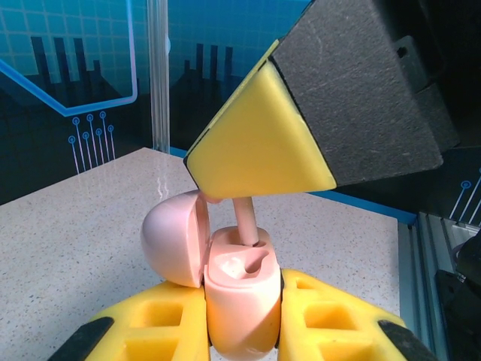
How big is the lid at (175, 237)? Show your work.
Actual span ≈ 2.3 cm
Endpoints: (175, 195), (175, 283)
Apparent span = 283 − 195 = 88 px
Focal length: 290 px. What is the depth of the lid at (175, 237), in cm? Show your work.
Distance = focal length × actual span / apparent span = 290 × 2.3 / 88 = 7.6 cm
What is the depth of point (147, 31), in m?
0.773
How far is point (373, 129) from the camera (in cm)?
7.4
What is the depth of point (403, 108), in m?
0.075
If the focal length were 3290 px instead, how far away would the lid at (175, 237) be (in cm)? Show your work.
Distance = focal length × actual span / apparent span = 3290 × 2.3 / 88 = 86.0 cm
